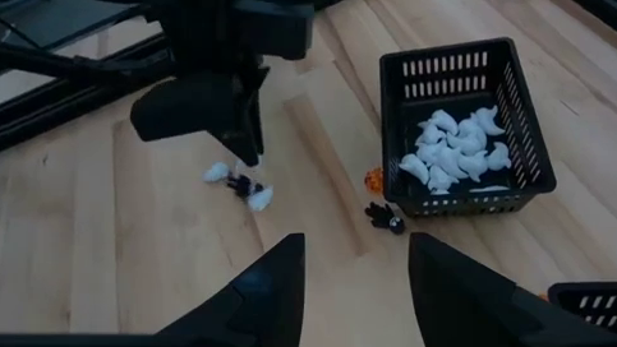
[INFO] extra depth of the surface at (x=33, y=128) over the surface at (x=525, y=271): 239 millimetres
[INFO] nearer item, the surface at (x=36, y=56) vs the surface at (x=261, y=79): the surface at (x=261, y=79)
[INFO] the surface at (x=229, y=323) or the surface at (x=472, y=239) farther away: the surface at (x=472, y=239)
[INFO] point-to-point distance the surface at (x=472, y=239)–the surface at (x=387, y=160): 90 millimetres
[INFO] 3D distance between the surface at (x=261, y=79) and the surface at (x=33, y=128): 358 millimetres
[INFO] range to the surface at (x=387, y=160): 310 millimetres
